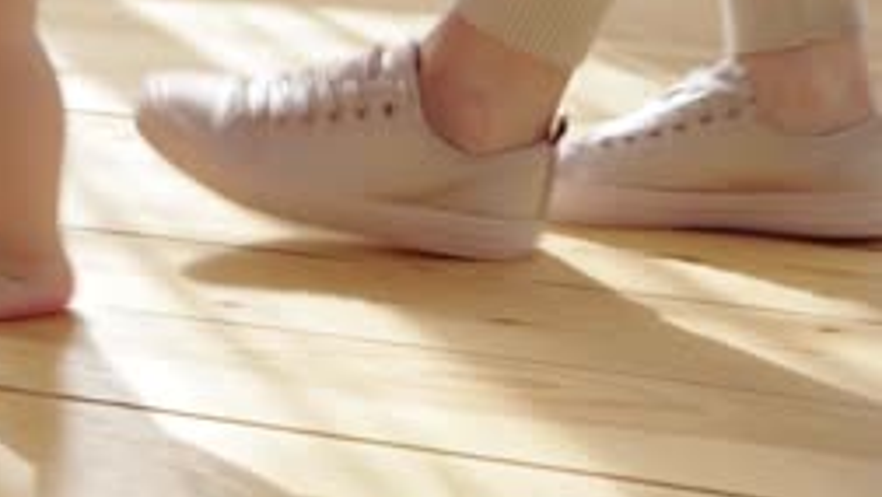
> What's the depth of the shoe sole at 362,211 in this frame, in meters? No need to be exact. Answer in JSON.
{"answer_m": 2.0}
> At what distance from the camera does the sneaker laces at 323,92 appear, in meters? No need to be exact. Answer in JSON.
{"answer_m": 2.1}
> Kindly provide the distance between pixel 481,386 and the sneaker laces at 323,92. Report lengths in meters. No need to be exact. Answer in JSON.
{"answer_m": 0.3}
> Depth reading at pixel 330,127, in meters? No need to be exact. Answer in JSON.
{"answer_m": 2.0}
